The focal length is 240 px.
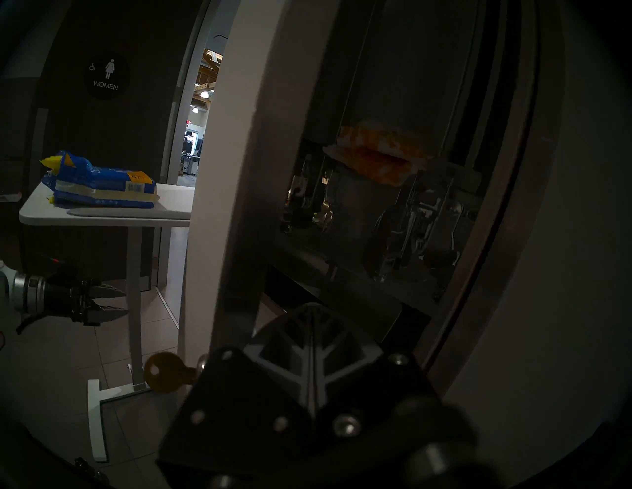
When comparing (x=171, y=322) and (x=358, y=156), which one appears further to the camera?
(x=171, y=322)

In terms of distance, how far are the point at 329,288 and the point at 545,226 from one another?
8.12 inches

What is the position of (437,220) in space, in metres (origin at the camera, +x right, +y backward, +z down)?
(0.092, -0.170, -0.016)

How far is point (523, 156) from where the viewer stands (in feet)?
0.532

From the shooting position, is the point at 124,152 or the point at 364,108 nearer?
the point at 364,108

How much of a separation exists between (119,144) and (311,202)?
1.722m

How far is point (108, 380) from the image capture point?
40.44 inches

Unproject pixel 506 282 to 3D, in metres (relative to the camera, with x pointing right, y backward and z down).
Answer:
(0.158, -0.175, 0.033)

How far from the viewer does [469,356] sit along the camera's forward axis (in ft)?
0.633

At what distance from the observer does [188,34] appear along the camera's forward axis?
1.345 metres

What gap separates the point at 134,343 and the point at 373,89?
1.144m

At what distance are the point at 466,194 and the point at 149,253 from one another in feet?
7.280

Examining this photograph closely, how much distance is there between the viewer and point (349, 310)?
237 mm

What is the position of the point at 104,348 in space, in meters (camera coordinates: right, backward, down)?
(-1.231, -1.200, 0.628)

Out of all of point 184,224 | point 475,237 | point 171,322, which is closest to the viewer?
point 475,237

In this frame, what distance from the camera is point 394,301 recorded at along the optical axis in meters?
0.206

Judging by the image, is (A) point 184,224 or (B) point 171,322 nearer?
(A) point 184,224

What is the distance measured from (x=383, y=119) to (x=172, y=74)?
1.851 meters

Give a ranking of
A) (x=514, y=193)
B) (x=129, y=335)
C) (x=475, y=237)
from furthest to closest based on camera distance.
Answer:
(x=129, y=335) > (x=514, y=193) > (x=475, y=237)

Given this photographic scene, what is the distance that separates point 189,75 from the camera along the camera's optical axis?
1.497m

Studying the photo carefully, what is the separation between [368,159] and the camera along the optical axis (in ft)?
0.712

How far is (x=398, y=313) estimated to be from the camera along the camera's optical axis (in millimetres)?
204

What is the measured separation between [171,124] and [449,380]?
78.29 inches
